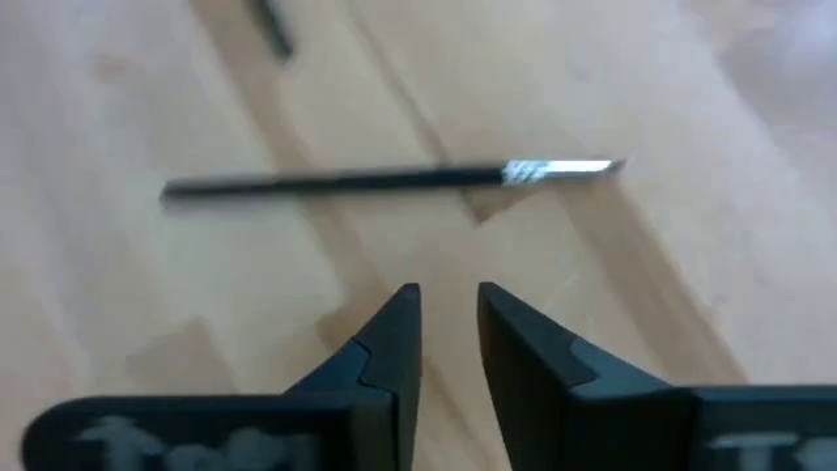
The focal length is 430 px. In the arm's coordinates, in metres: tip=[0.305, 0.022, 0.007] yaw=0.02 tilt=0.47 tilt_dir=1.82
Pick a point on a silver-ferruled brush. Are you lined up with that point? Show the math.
Silver-ferruled brush: pixel (391, 179)
Where the gripper would land: (458, 298)
Gap right in the picture ≈ -0.020 m
Gap up in the picture ≈ 0.035 m
Picture right, in the arm's axes = (cos(yaw), sin(yaw)) = (cos(0.02), sin(0.02)) = (1.000, 0.020)
Picture up, in the arm's axes = (-sin(yaw), cos(yaw)) = (-0.020, 1.000)
Move = gap right · picture right + gap up · picture up = -0.020 · (1.000, 0.020) + 0.035 · (-0.020, 1.000) = (-0.021, 0.035) m
Target = tip + move = (0.305, 0.022) + (-0.021, 0.035) = (0.284, 0.057) m
Length of the move = √((-0.021)² + 0.035²) = 0.041 m
Lined up (within 0.02 m)? 0.041 ≥ 0.02, so no
